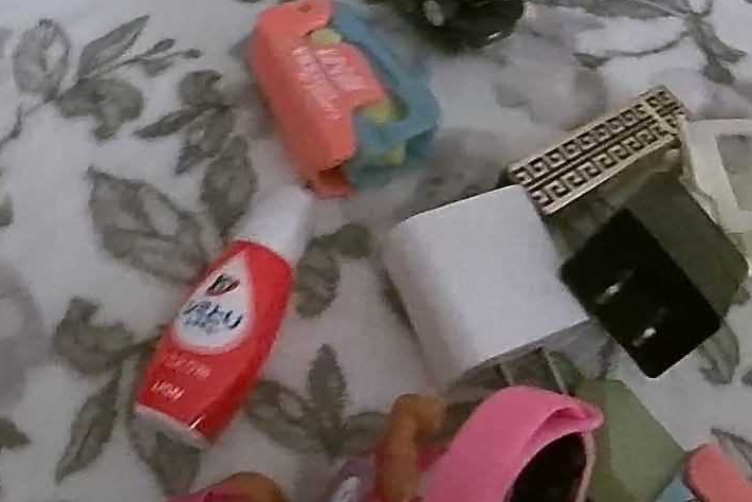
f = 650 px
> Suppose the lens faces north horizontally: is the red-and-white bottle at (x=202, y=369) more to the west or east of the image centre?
West.
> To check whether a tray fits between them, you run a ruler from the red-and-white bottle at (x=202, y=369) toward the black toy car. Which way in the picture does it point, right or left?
Right.
